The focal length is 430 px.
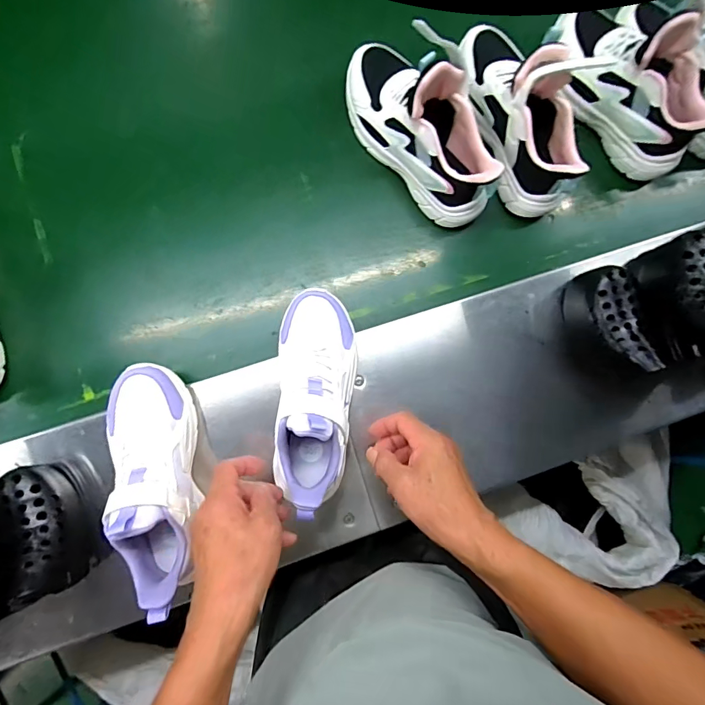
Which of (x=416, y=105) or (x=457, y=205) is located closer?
(x=416, y=105)

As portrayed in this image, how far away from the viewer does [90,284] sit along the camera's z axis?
0.528m

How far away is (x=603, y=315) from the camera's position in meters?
0.477

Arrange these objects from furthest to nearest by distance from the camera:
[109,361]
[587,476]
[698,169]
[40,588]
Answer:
[587,476]
[698,169]
[109,361]
[40,588]

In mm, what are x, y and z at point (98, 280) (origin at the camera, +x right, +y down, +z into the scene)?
(-310, -88, 529)

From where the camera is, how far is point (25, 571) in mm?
395

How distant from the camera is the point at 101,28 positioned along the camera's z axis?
556 millimetres

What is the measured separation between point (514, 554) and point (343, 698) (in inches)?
6.32

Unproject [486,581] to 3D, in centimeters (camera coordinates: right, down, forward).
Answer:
(10.9, 18.7, 35.3)

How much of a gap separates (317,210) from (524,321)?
0.301 metres

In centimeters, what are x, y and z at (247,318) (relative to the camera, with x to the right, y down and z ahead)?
(-13.0, -4.3, 53.9)

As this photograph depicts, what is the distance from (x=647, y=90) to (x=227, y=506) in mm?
640

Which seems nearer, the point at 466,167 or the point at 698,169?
the point at 466,167

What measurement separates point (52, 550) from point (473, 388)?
0.482m

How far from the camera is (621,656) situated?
30.3 centimetres

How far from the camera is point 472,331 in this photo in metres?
0.539

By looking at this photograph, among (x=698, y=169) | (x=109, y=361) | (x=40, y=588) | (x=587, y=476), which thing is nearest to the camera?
(x=40, y=588)

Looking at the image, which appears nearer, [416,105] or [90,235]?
[416,105]

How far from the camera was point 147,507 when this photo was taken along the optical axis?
0.395 meters

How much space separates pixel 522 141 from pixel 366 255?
0.736 feet

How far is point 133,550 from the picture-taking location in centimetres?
42.3

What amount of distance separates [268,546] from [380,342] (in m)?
0.267

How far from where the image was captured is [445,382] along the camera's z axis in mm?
539
